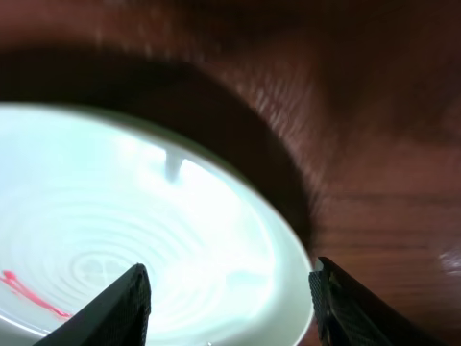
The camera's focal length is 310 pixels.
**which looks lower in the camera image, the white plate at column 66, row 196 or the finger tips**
The finger tips are lower in the camera image.

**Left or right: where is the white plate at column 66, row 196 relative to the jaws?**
Left, judging by the image.

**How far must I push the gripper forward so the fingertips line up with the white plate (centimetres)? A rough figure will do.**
Approx. 3 centimetres.

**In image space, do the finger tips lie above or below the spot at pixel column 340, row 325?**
In the frame, the finger tips are above the spot at pixel column 340, row 325.

